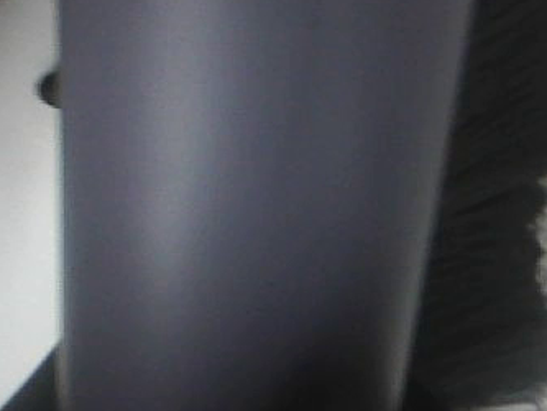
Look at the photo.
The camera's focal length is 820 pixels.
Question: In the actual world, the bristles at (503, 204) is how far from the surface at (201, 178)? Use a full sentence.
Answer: The distance of the bristles at (503, 204) from the surface at (201, 178) is about 8.0 cm.

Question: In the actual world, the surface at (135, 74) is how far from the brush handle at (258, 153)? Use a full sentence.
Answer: The distance of the surface at (135, 74) from the brush handle at (258, 153) is about 1.2 cm.

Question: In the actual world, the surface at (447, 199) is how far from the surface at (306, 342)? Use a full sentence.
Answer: The distance of the surface at (447, 199) from the surface at (306, 342) is about 6.9 cm.

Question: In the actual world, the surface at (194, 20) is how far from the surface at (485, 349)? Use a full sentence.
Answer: The distance of the surface at (194, 20) from the surface at (485, 349) is about 10.1 cm.

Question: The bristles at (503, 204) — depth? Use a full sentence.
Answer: In camera coordinates, the bristles at (503, 204) has a depth of 13.3 cm.

